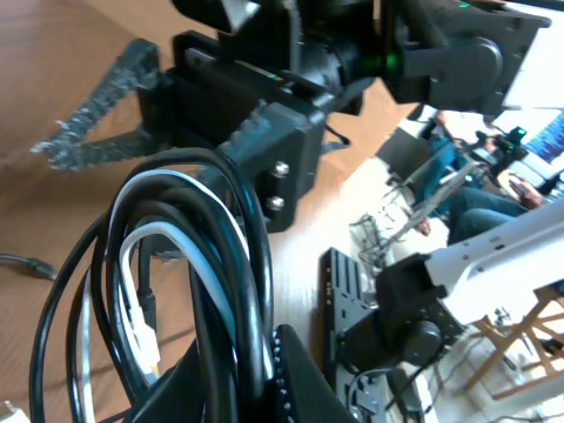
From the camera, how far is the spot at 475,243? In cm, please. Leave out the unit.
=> 39.0
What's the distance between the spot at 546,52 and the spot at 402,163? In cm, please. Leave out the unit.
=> 357.0
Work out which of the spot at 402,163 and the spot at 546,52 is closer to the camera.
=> spot at 546,52
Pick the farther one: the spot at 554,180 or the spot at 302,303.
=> spot at 554,180
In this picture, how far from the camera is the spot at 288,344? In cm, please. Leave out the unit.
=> 8.0
